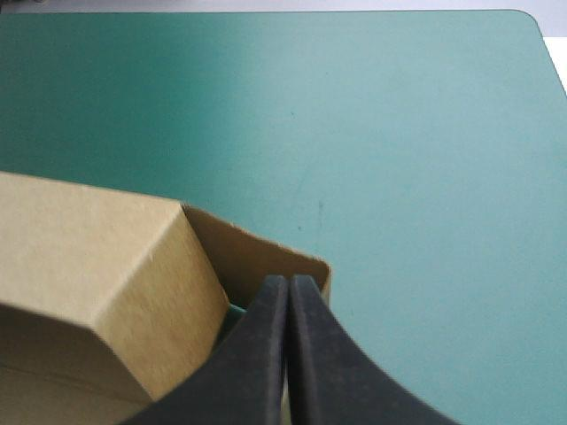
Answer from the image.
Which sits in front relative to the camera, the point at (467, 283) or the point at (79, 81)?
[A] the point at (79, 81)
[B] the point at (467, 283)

[B]

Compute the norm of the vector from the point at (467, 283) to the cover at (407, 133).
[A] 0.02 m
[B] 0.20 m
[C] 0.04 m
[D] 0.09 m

[B]

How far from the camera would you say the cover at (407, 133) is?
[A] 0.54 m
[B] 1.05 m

[A]

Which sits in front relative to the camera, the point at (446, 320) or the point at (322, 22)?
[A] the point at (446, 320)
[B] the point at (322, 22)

[A]

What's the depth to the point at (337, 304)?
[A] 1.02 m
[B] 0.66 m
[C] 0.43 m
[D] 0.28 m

[C]

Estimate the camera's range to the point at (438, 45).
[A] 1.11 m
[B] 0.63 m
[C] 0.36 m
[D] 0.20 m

[B]

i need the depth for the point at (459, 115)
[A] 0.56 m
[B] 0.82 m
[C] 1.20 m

[A]

